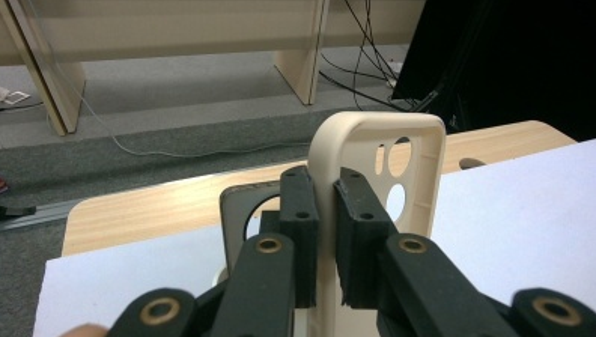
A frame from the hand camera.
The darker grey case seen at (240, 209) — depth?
202 millimetres
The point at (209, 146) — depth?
1526 millimetres
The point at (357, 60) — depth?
2379 millimetres
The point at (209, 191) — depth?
414 millimetres
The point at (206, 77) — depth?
2043 millimetres
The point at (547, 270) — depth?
347 millimetres
